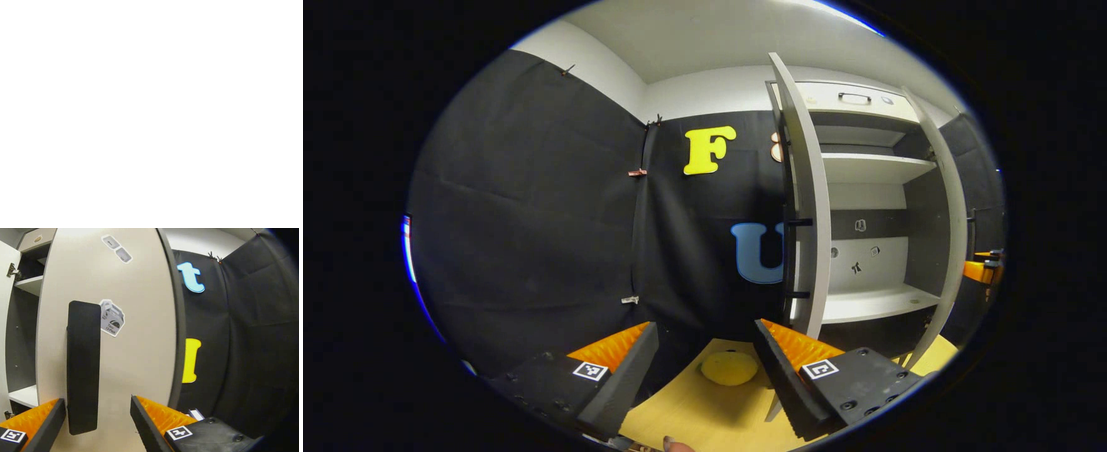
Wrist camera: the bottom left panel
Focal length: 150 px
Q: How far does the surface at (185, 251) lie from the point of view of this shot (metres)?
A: Roughly 0.974 m.
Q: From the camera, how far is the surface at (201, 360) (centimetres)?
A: The depth is 96.5 cm.
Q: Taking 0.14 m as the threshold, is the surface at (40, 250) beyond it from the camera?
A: yes
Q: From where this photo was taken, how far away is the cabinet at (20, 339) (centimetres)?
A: Looks like 35.1 cm.
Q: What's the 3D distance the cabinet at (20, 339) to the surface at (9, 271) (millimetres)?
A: Estimated: 282 mm.
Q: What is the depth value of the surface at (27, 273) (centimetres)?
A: About 34.1 cm from the camera.
